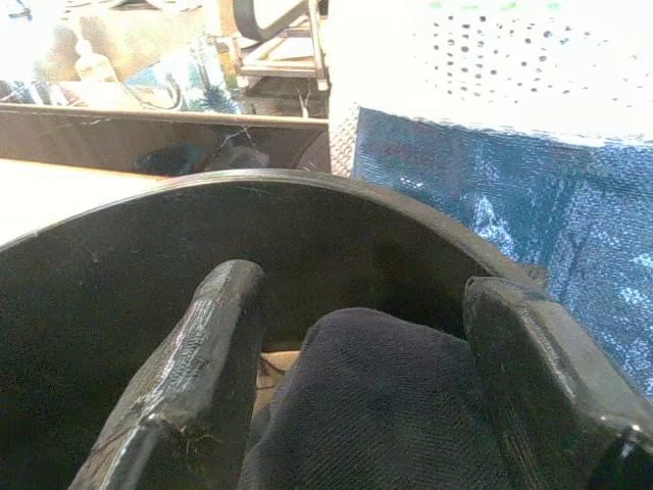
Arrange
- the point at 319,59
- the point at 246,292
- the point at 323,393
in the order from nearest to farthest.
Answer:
the point at 246,292 < the point at 323,393 < the point at 319,59

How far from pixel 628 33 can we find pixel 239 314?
0.685 ft

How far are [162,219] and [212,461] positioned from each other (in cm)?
19.3

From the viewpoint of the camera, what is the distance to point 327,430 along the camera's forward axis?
10.3 cm

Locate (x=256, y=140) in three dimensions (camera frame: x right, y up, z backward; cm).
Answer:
(-8.5, 11.9, -47.6)

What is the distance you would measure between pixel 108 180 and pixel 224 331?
67.6 centimetres

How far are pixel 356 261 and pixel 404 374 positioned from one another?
0.348 ft

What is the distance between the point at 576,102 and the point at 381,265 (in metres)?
0.13

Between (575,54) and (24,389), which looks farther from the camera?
(24,389)

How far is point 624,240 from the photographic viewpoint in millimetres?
256

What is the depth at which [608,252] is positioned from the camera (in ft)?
0.87

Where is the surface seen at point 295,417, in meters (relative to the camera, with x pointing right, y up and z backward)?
(-0.009, -0.046, -0.109)

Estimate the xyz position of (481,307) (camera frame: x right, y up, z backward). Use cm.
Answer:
(3.5, -1.5, -9.6)

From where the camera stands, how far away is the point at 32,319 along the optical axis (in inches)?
9.05

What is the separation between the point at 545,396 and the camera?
2.54 inches

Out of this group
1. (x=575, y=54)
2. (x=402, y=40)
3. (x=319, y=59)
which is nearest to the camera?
(x=575, y=54)

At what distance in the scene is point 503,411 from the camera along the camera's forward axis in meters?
0.08

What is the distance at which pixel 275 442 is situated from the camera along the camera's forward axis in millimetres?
107

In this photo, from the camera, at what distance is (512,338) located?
7.7 cm

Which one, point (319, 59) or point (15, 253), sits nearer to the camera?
point (15, 253)

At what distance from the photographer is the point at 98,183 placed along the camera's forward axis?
662 millimetres

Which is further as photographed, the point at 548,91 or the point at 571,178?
the point at 571,178

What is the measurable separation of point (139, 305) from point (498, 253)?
0.709ft
